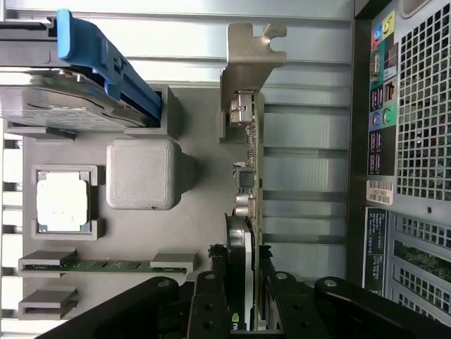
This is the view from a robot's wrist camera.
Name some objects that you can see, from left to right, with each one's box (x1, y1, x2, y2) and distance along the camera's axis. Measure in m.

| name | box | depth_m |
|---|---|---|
| hard drive | [0, 67, 152, 131] | 0.126 |
| gray plastic box | [106, 138, 194, 210] | 0.110 |

